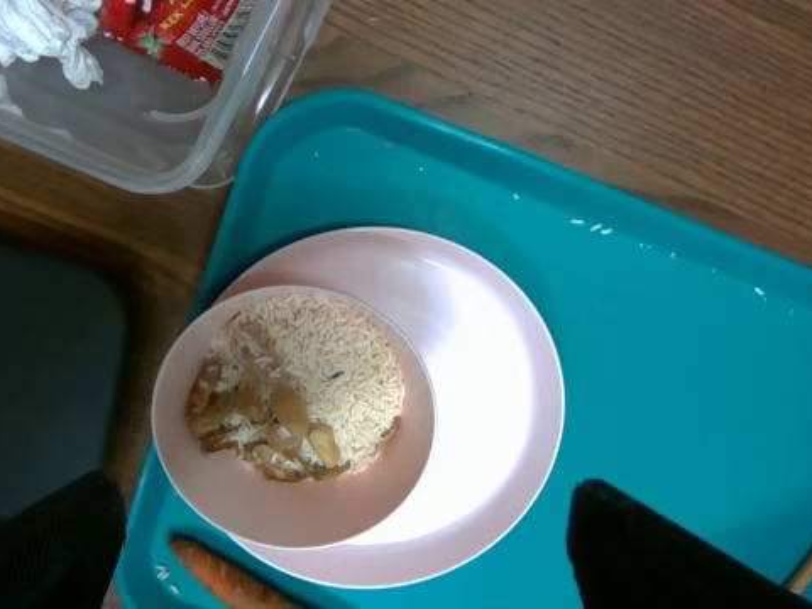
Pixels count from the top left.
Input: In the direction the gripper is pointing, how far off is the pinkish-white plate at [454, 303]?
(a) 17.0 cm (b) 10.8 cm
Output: (a)
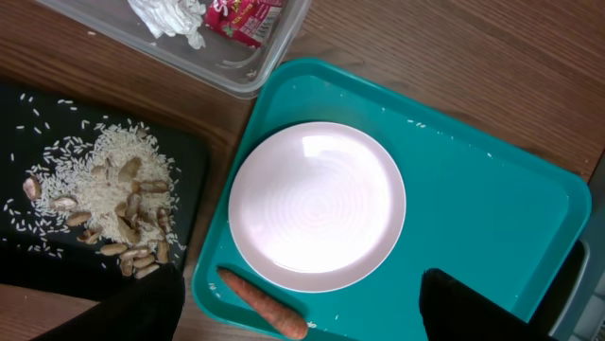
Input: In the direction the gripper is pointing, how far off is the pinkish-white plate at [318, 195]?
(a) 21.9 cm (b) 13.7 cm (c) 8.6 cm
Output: (a)
